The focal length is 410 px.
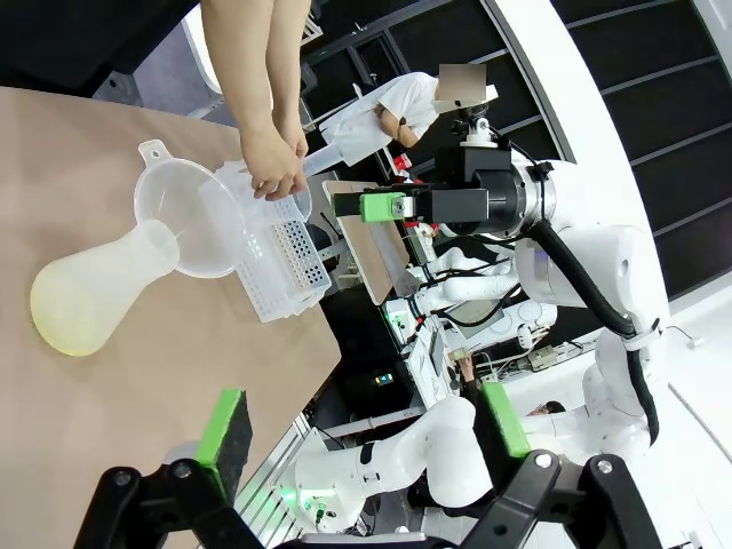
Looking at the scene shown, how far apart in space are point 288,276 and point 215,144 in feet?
1.026

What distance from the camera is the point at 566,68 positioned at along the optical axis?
3.919 m

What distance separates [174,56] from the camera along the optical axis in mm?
2447

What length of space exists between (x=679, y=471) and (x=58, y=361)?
420.1 cm

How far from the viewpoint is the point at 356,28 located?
4.427 meters

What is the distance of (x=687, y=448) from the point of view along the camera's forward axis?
9.176ft

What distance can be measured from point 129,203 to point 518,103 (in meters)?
4.723

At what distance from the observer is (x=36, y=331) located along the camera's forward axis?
0.309 metres

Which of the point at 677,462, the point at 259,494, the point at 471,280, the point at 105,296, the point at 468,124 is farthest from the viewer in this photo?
the point at 677,462

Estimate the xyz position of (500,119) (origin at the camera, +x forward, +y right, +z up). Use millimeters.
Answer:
(4358, 1559, 1880)

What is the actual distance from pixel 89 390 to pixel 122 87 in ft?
4.199

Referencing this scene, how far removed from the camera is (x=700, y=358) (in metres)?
3.631

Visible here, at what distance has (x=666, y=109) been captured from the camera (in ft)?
12.476

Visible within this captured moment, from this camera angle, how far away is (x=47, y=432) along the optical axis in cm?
28.0

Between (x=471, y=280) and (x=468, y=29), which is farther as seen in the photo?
(x=468, y=29)

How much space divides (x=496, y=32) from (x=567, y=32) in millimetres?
864

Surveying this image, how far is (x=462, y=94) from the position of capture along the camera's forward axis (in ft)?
1.222

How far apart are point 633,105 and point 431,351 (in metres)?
4.141

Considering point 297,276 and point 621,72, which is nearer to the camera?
point 297,276

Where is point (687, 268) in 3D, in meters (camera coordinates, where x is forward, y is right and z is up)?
(4.314, 4.281, 0.191)

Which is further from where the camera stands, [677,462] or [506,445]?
[677,462]

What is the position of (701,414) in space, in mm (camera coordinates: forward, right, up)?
(3007, 3372, -1323)

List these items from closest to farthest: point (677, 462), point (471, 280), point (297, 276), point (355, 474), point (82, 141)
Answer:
point (82, 141), point (355, 474), point (297, 276), point (471, 280), point (677, 462)
